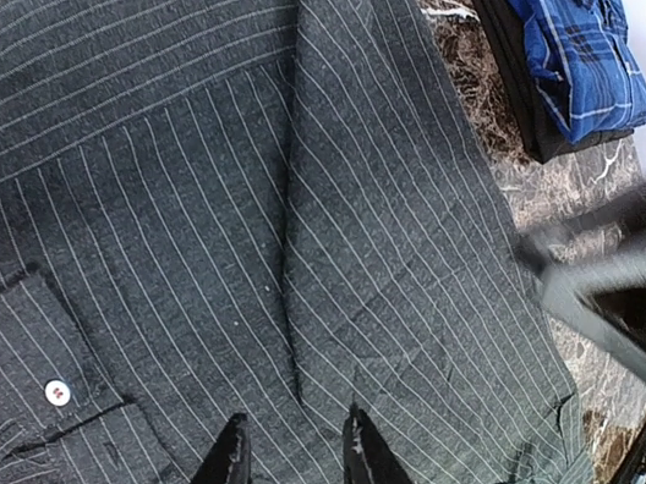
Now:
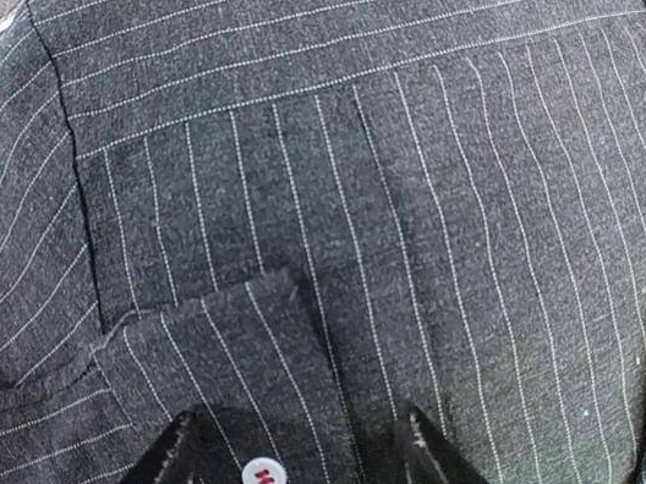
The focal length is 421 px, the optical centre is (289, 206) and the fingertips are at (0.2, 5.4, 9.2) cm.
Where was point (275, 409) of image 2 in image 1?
[51, 349]
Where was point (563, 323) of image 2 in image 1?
[202, 273]
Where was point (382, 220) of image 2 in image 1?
[83, 233]
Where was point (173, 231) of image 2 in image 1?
out of view
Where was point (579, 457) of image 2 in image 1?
[241, 350]
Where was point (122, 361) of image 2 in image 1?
out of view
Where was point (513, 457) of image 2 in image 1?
[192, 354]
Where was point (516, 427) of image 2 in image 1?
[189, 336]
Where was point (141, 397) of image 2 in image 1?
out of view
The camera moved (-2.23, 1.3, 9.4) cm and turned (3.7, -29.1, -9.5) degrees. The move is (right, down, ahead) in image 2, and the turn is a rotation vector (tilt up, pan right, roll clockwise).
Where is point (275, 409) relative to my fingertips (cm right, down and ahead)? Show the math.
Same point in image 1: (51, 349)
Lens distortion: large, but it has little effect on this depth
With the camera's turn undone = (51, 349) rotated by (-3.7, 29.1, 9.5) degrees = (264, 338)
Disparity in y = 338 − 409 = -71 px
Pixels from centre = 338 − 206 = 132 px
Depth = (focal length × move down − pixels from centre × move ahead) ÷ disparity = (421 × 1.3 − 132 × 9.4) ÷ (-71) = (547.3 − 1240.8) ÷ (-71) = -693.5 ÷ (-71) = 9.8 cm
Right of the camera ≈ -0.4 cm
Down from the camera ≈ 5.1 cm
Offset = (right, down, depth) − fingertips = (-0.4, 5.1, 9.8) − (0.2, 5.4, 9.2) = (-0.6, -0.3, 0.6) cm
Between the fingers? maybe
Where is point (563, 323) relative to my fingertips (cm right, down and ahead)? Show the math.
Same point in image 1: (202, 273)
Lens distortion: too large to triangulate
Estimated depth ≈ 9.5 cm
Right of the camera ≈ 7.5 cm
Down from the camera ≈ 3.2 cm
Offset = (right, down, depth) − fingertips = (7.5, 3.2, 9.5) − (0.2, 5.4, 9.2) = (7.3, -2.2, 0.3) cm
Between the fingers? no
